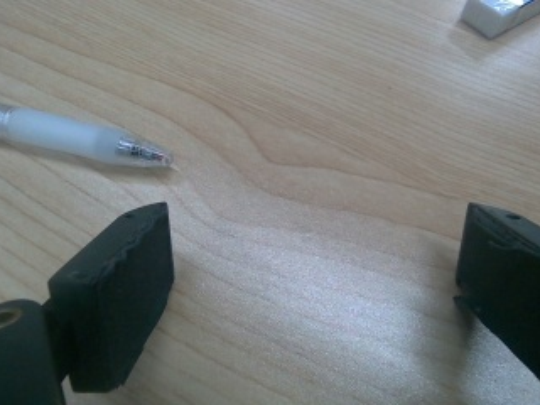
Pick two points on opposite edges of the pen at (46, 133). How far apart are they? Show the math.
Real size ≈ 1.1 cm
Opposite edges: (43, 147), (51, 114)
Size in the image = √((51 − 43)² + (147 − 114)²) = 34 px
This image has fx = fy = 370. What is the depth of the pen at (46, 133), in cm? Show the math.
Depth = focal length × real size ÷ size in the image = 370 × 1.1 ÷ 34 = 12.0 cm
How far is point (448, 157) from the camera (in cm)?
12.2
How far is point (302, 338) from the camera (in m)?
0.10
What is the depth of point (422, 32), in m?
0.15
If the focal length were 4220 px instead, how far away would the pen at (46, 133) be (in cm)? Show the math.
Depth = focal length × real size ÷ size in the image = 4220 × 1.1 ÷ 34 = 136.5 cm
